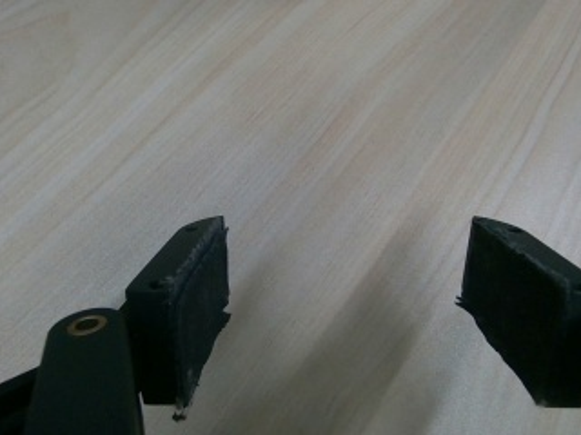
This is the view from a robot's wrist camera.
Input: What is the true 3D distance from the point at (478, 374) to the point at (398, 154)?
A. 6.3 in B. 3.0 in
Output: B. 3.0 in
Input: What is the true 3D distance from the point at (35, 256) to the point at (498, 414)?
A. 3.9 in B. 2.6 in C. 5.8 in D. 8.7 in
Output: C. 5.8 in
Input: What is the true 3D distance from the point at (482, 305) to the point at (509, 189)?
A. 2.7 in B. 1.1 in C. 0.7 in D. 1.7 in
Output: A. 2.7 in
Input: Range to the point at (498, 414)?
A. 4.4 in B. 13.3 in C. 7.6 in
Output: A. 4.4 in
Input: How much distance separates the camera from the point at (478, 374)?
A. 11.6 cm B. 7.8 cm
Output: A. 11.6 cm
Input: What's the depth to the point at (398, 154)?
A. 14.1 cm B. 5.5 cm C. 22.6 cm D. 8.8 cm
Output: A. 14.1 cm
